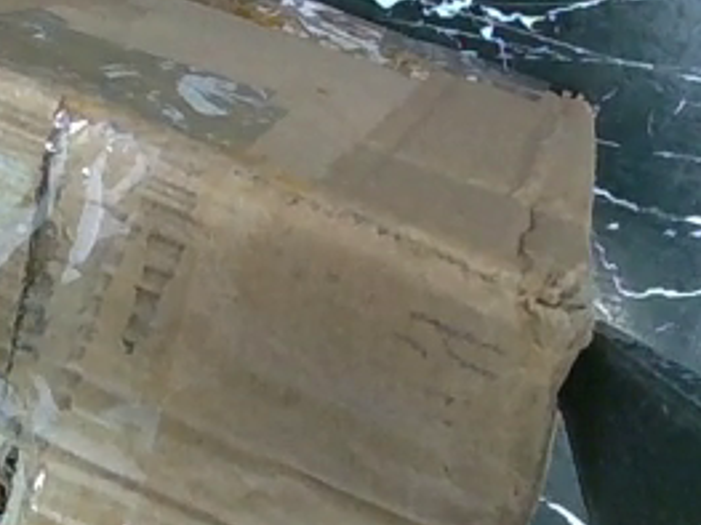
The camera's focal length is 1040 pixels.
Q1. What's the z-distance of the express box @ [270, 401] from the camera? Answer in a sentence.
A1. In camera coordinates, the express box @ [270, 401] has a depth of 13.4 cm.

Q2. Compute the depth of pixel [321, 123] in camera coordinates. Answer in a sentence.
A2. The z-distance from the camera to pixel [321, 123] is 15.8 cm.

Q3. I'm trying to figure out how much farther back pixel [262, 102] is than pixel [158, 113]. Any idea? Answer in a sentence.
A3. With pixel [158, 113] set to zero depth, pixel [262, 102] sits at 2.5 cm.

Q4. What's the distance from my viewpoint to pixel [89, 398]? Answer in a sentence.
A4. The depth at pixel [89, 398] is 13.9 cm.

